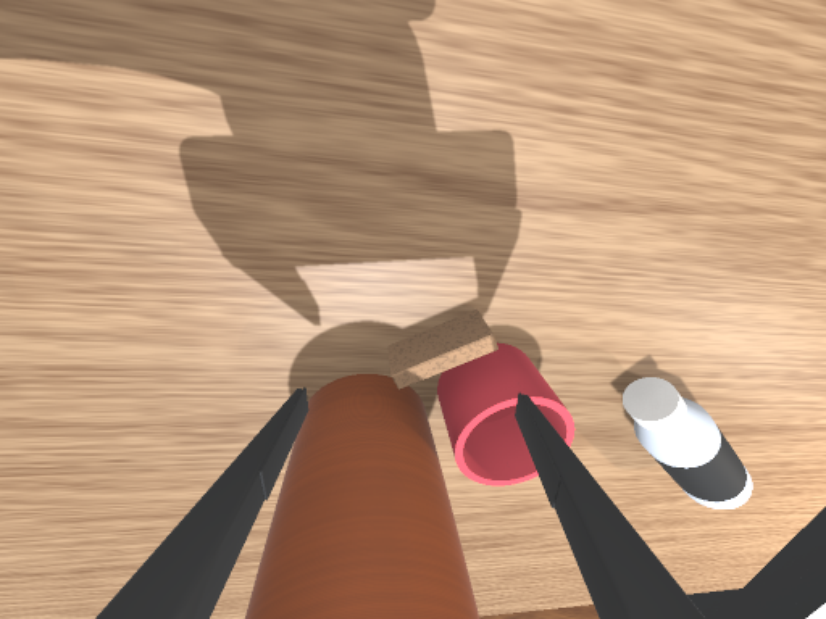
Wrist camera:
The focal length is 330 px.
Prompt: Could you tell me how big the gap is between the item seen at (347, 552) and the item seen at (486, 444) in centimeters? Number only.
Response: 0.8

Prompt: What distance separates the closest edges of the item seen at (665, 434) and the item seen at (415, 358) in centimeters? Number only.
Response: 11.0

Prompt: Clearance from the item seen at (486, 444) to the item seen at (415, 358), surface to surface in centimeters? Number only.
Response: 1.4

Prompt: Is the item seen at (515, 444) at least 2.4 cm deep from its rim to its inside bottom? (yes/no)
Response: yes

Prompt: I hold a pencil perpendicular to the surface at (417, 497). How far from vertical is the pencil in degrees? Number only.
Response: 88

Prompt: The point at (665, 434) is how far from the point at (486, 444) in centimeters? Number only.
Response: 10.9

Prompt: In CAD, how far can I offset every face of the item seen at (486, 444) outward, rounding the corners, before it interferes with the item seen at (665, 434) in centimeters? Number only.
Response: 5.5

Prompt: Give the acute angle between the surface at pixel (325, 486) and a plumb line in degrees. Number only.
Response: 2

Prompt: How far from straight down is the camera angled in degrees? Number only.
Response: 28

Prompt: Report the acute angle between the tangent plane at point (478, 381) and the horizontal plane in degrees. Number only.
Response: 90

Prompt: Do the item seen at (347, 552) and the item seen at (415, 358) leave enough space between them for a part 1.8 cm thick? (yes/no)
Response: no

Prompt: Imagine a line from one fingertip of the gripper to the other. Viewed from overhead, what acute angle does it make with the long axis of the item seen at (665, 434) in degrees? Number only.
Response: 45

